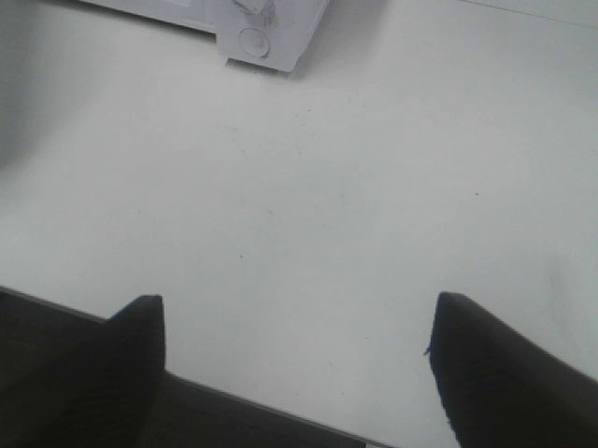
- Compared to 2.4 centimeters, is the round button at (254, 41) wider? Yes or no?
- yes
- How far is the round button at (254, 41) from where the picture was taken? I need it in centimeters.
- 52.1 centimeters
